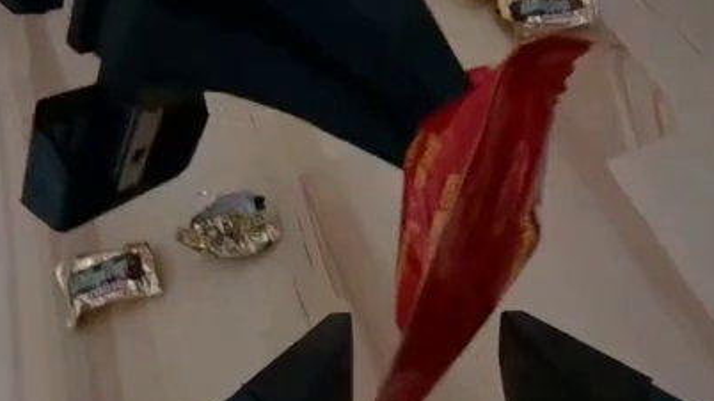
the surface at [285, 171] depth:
12.0 inches
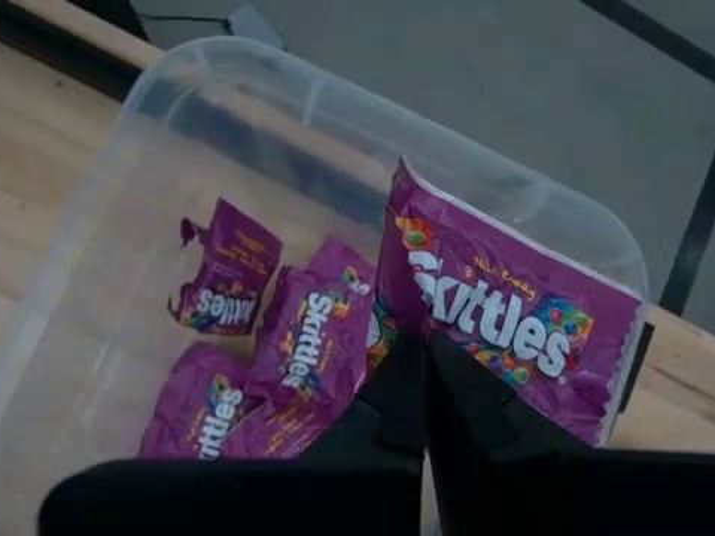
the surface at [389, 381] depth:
3.1 inches
